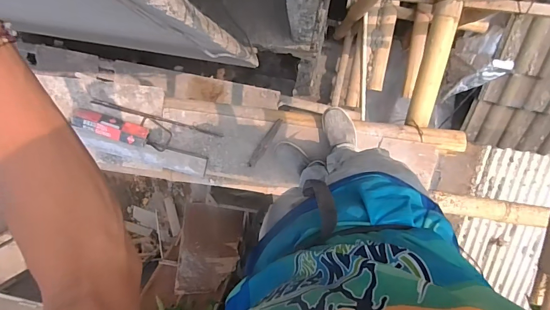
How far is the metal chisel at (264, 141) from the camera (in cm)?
140.8
